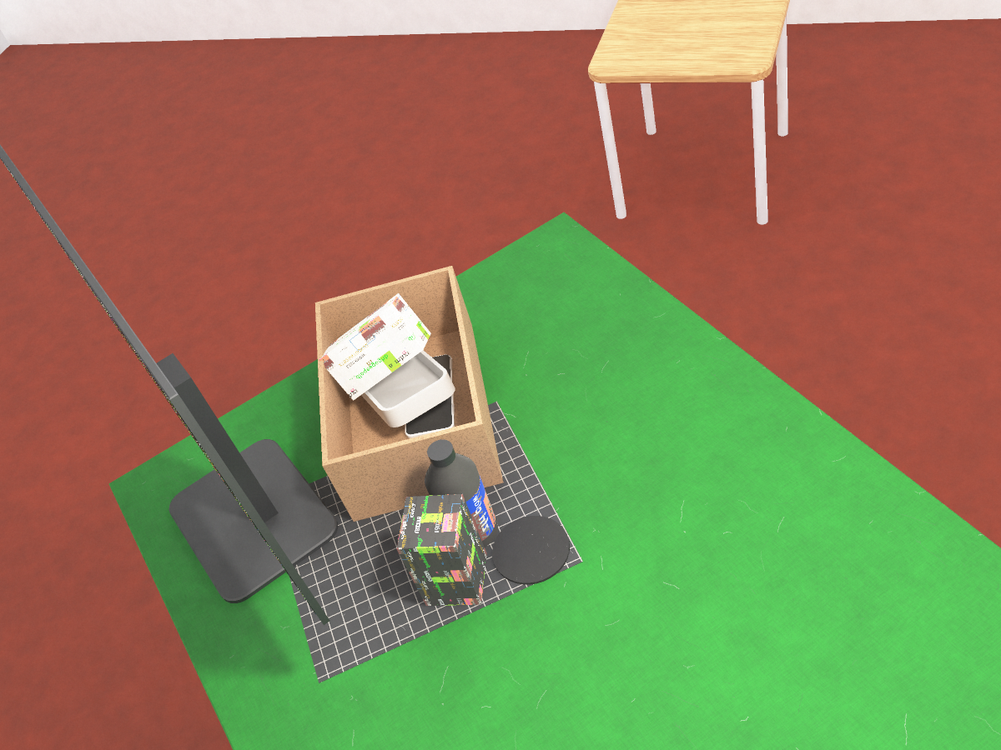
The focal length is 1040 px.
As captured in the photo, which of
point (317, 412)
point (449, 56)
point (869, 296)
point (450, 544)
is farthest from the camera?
point (449, 56)

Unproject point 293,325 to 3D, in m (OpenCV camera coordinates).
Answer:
(-0.567, -0.136, 2.839)

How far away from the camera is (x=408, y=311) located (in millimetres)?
1394

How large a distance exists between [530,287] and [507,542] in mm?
454

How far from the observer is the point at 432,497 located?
1.176 meters

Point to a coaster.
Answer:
[530,550]

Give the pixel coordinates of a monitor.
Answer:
[208,497]

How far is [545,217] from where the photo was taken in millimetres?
2921

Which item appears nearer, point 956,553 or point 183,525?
point 956,553

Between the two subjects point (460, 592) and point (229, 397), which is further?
point (229, 397)

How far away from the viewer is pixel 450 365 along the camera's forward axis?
4.838 ft

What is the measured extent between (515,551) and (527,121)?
2.245 metres

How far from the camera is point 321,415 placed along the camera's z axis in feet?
4.294

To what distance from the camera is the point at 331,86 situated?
3.657 metres

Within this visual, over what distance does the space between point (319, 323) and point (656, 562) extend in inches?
22.12

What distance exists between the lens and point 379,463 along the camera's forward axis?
126.5 centimetres

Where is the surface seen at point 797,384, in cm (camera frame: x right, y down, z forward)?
(66.8, 2.2, 233.4)

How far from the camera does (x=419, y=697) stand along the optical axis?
115.5 centimetres

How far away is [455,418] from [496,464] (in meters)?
0.138
